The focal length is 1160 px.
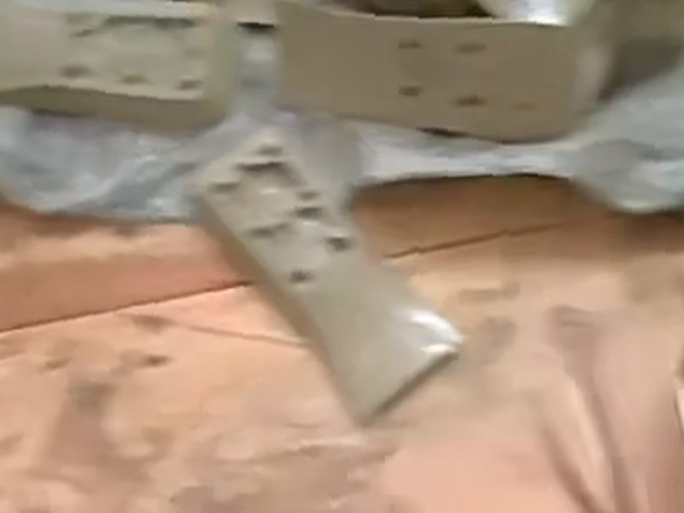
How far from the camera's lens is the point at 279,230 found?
39.4cm

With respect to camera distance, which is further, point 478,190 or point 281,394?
point 478,190

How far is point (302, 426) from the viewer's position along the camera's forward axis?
0.382 meters

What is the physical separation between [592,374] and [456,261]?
0.065 metres

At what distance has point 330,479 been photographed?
375 millimetres

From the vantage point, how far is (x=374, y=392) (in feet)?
1.253

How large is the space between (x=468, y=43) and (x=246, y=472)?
0.519 ft

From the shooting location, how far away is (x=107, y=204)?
1.318 ft

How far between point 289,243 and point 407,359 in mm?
56

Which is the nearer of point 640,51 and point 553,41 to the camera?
point 553,41

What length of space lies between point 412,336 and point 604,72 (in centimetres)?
11.8

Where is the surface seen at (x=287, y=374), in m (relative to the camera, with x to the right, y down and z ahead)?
(-0.018, 0.040, 0.391)

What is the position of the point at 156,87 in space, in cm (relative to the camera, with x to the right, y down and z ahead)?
(-6.5, -5.9, 40.3)

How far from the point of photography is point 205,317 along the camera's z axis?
1.303 ft

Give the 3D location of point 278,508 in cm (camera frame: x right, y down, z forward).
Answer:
(-2.1, 8.1, 37.3)

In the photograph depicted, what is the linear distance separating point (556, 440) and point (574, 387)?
1.9 centimetres

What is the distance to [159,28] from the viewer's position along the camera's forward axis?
0.411m

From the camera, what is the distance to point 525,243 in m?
0.419

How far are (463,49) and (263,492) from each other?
0.159m

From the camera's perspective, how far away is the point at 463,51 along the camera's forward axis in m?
0.386

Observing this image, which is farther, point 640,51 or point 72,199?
point 640,51
